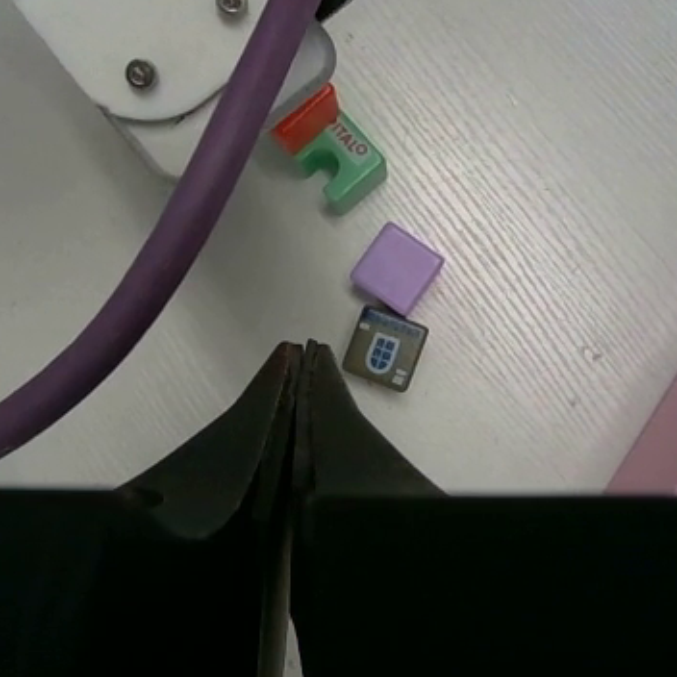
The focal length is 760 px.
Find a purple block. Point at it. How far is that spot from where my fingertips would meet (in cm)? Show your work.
Where the fingertips would meet: pixel (305, 362), depth ≈ 14.9 cm
Purple block: pixel (399, 268), depth ≈ 31.9 cm
Ahead = object depth - fingertip depth = 31.9 - 14.9 = 17.0 cm
Right of the fingertips ≈ 3.2 cm
Down from the fingertips ≈ -2.1 cm
Distance = √(ahead² + right² + down²) = √(17.0² + 3.2² + (-2.1)²) = 17.4 cm
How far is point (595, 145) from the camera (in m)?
0.346
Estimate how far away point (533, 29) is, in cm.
35.5
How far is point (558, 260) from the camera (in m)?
0.342
